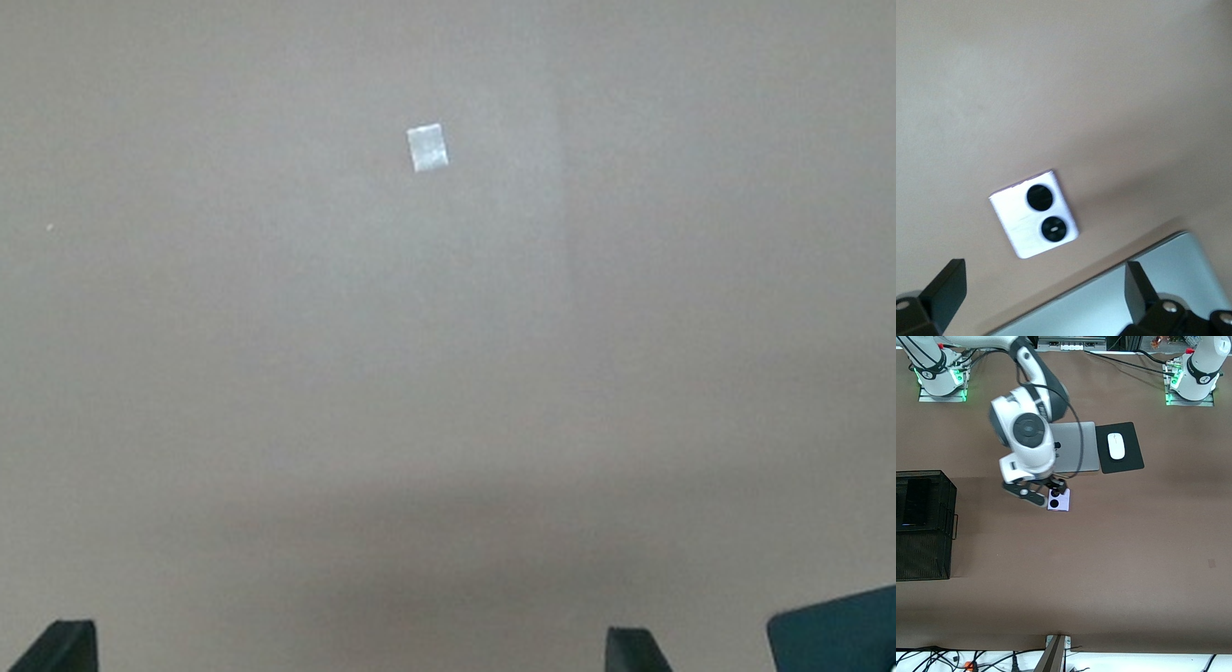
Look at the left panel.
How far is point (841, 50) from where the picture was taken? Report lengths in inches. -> 23.6 in.
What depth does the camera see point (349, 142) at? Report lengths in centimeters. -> 60.3 cm.
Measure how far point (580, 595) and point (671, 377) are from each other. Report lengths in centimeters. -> 16.7 cm.
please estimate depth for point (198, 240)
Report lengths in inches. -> 23.9 in.
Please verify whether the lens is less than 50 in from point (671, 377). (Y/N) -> Y.
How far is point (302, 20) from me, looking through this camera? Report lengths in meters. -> 0.598 m.
